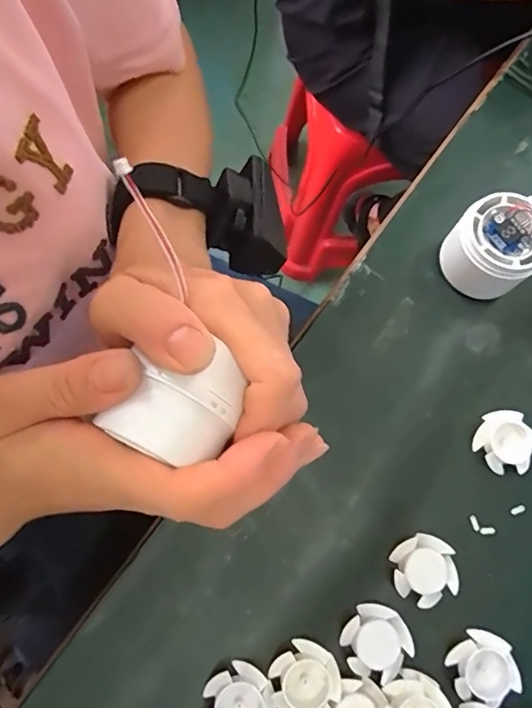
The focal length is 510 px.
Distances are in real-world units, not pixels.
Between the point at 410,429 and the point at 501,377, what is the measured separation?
7.9cm

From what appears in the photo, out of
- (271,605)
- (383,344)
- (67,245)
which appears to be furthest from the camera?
(383,344)

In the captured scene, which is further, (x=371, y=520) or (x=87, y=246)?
(x=371, y=520)

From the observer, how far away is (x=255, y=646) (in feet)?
1.007

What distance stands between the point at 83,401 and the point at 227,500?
62 mm

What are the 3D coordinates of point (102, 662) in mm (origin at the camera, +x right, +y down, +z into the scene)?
(-95, 180, 298)

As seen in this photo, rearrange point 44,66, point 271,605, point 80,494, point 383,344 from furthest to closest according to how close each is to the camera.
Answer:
point 383,344, point 271,605, point 44,66, point 80,494

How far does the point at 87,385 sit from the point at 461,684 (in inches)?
11.19

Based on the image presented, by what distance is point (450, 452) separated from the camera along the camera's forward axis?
1.130 ft

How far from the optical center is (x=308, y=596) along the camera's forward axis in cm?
31.9

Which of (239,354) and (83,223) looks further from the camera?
(83,223)

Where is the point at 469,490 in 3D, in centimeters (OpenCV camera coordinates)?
(13.6, 9.1, 34.1)

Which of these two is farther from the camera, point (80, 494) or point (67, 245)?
point (67, 245)

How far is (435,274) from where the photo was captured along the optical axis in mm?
371

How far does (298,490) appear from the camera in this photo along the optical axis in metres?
0.331

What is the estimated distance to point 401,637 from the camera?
1.007 feet

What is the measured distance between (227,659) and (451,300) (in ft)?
0.911

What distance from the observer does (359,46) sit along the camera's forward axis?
59.9 centimetres

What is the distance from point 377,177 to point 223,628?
721 mm

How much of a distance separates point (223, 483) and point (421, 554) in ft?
0.649

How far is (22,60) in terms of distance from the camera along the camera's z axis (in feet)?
0.689

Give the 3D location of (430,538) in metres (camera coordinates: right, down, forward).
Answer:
(0.105, 0.118, 0.327)

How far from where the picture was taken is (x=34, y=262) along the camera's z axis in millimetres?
236
